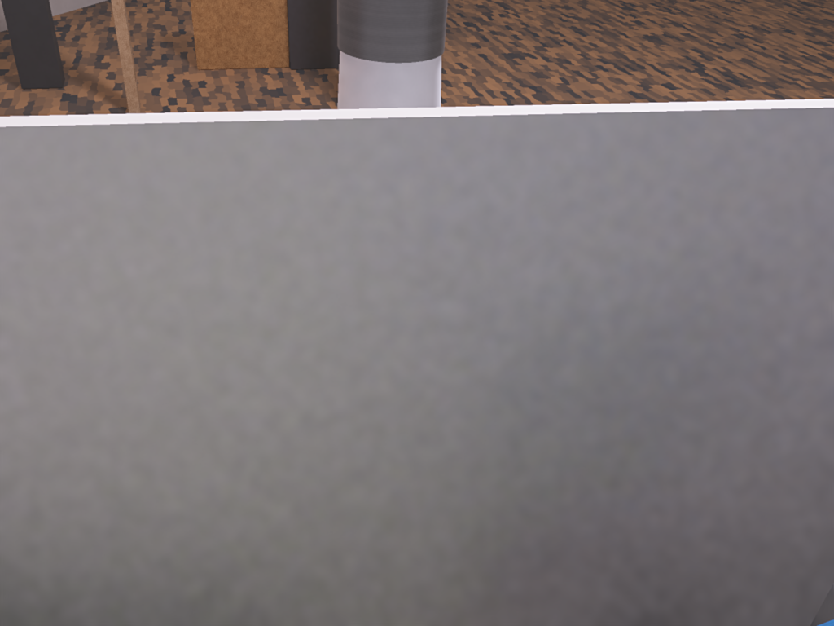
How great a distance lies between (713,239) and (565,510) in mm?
95

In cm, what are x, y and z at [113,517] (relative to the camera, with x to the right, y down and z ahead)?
(-7.8, 5.3, 19.9)

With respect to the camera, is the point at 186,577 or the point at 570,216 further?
the point at 186,577

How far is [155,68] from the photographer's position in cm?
282.2

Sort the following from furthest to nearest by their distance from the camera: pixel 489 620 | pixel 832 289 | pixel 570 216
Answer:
pixel 489 620, pixel 832 289, pixel 570 216

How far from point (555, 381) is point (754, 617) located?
16.1cm

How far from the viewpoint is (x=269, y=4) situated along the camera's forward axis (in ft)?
9.087

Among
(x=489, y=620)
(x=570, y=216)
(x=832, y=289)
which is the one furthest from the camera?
(x=489, y=620)

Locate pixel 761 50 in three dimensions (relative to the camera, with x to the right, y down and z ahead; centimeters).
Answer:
(154.9, -118.0, 348.6)

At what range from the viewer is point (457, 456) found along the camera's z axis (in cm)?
21.2

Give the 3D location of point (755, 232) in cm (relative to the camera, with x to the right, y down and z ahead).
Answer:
(8.3, -2.0, 19.0)

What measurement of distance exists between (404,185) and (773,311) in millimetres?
110

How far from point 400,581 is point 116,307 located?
0.411 feet

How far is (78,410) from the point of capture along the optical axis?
0.585 feet

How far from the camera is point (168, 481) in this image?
7.71 inches

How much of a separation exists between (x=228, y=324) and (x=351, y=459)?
0.054 metres

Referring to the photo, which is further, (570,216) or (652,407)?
(652,407)

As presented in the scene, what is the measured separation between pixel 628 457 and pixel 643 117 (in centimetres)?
10.5

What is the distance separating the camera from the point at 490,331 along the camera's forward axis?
19.0cm

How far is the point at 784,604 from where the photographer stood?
0.963 feet

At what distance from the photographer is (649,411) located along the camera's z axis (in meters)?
0.218

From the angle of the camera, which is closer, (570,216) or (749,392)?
(570,216)

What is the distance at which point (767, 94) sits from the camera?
9.634 ft
